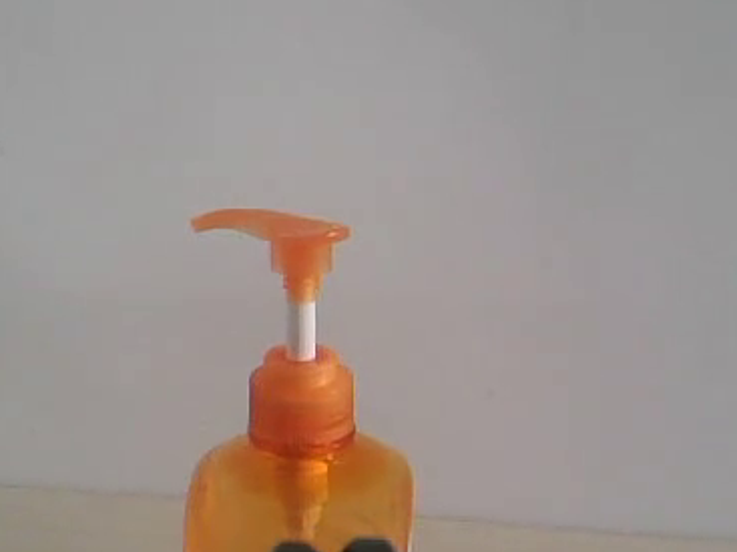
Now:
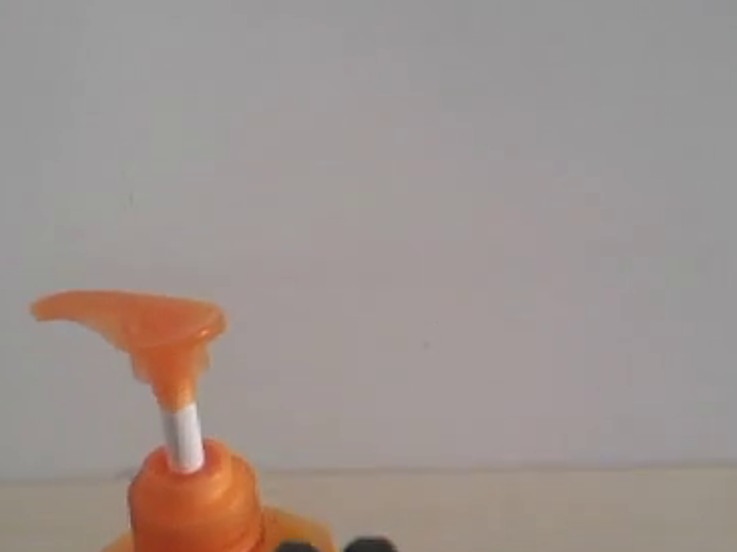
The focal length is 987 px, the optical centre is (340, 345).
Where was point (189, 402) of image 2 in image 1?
[311, 300]
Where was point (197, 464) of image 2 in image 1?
[310, 356]
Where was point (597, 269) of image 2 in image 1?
[656, 333]
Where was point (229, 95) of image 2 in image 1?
[335, 149]
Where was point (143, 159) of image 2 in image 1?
[253, 201]
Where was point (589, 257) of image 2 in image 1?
[649, 321]
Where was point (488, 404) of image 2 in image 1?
[546, 457]
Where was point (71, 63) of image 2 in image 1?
[201, 113]
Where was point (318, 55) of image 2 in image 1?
[416, 119]
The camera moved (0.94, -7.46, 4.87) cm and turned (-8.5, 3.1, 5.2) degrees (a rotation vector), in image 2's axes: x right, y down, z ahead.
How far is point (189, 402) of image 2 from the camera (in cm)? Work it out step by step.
Match in image 1: (311, 300)
Lens distortion: small
Without the rotation = (311, 300) rotated by (8.5, -3.1, -5.2) degrees = (246, 156)
Parallax in y = 156 - 402 = -246 px
Pixels from centre = 156 - 345 = -189 px
Depth = (focal length * move down - pixels from centre * move ahead) / parallax = (987 * (-7.46) - (-189) * 4.87) / (-246) = (-7363.02 - (-920.43)) / (-246) = -6442.59 / (-246) = 26.2 cm
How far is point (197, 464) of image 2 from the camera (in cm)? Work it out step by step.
Match in image 1: (310, 356)
Lens distortion: small
Without the rotation = (310, 356) rotated by (8.5, -3.1, -5.2) degrees = (250, 214)
Parallax in y = 214 - 464 = -250 px
Pixels from centre = 214 - 345 = -131 px
Depth = (focal length * move down - pixels from centre * move ahead) / parallax = (987 * (-7.46) - (-131) * 4.87) / (-250) = (-7363.02 - (-637.97)) / (-250) = -6725.05 / (-250) = 26.9 cm
